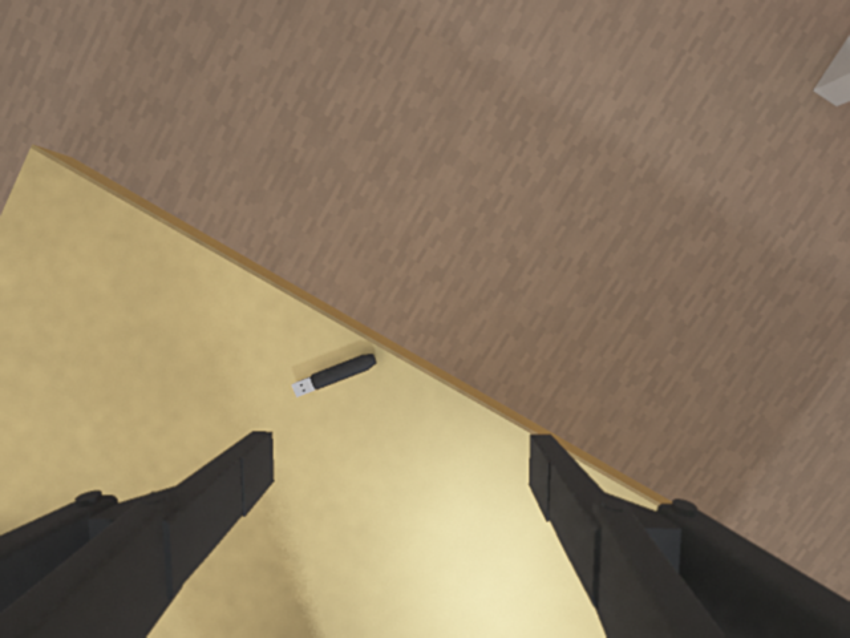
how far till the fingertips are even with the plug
around 8.9 cm
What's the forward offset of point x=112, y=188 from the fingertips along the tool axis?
around 9.8 cm
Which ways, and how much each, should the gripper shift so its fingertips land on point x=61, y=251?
20.6 cm left; 7.9 cm up; 9.3 cm forward
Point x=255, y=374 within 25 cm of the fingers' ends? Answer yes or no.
yes
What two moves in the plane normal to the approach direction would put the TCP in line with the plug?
4.6 cm left; 0.8 cm up
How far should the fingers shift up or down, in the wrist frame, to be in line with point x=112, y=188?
11.7 cm up
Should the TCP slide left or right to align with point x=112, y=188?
left
